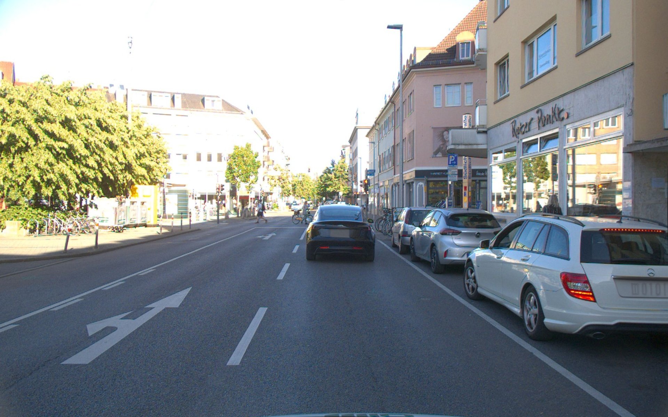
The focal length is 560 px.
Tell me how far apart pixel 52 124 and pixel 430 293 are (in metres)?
21.1

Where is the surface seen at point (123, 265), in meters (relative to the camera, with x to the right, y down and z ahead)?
(-5.53, 1.48, 14.40)

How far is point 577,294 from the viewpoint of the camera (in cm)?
585

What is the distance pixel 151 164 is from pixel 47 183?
965cm

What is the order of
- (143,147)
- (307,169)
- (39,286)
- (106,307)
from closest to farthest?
(106,307) → (39,286) → (143,147) → (307,169)

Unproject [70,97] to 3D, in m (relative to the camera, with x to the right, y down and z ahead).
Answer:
(-12.70, -4.86, 26.54)

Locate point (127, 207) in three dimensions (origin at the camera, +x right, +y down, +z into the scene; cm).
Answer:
(-1138, 12, 3020)

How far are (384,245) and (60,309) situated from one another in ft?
42.9

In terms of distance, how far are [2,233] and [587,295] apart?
24426mm

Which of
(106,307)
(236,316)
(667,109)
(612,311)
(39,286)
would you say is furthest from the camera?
(39,286)

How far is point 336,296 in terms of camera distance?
30.6 feet

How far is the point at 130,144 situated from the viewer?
31.1 m

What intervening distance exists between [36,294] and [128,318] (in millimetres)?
3641

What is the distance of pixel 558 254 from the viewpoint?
20.6 ft

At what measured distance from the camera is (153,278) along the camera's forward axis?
37.5 feet

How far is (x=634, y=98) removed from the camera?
12593mm

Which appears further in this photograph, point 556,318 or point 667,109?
point 667,109

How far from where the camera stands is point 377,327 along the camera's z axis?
7067 mm

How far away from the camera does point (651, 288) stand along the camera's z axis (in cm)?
556

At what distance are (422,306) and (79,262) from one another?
1114cm

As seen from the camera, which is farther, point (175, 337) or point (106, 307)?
point (106, 307)

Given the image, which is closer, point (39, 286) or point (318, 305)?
point (318, 305)

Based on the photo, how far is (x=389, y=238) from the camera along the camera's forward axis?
23506 millimetres
